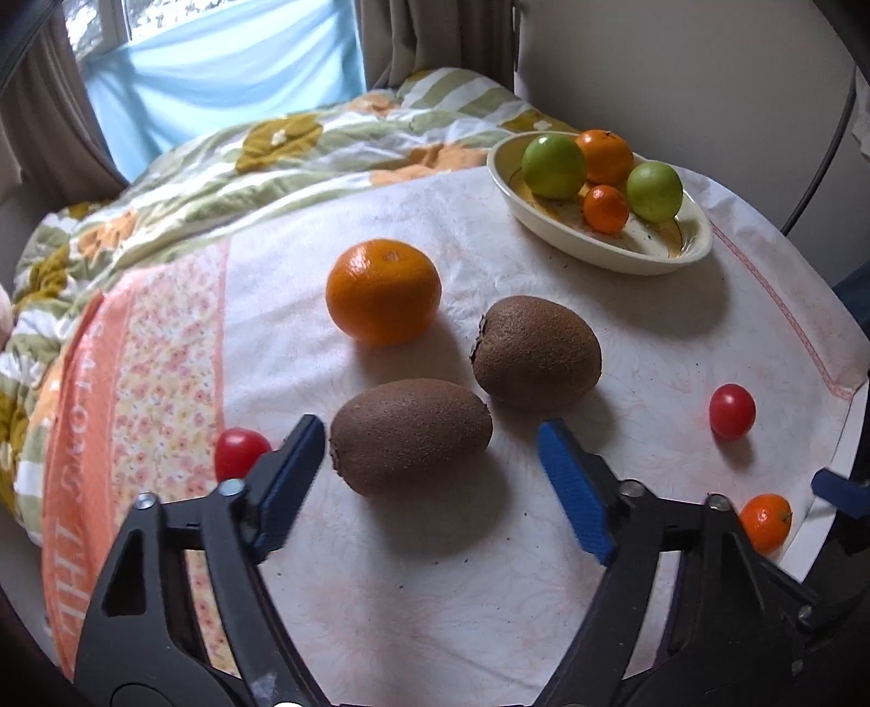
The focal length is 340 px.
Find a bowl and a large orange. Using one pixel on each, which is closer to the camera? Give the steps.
Bowl: at (626, 251), depth: about 16.8 cm
Large orange: at (381, 285), depth: about 14.6 cm
Compare the depths: 14.6 < 16.8
Closer to the camera: large orange
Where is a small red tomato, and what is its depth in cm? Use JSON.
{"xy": [240, 447], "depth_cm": 12.1}
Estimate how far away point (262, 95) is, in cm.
94.8
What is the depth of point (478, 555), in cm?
11.6
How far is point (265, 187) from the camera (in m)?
0.59
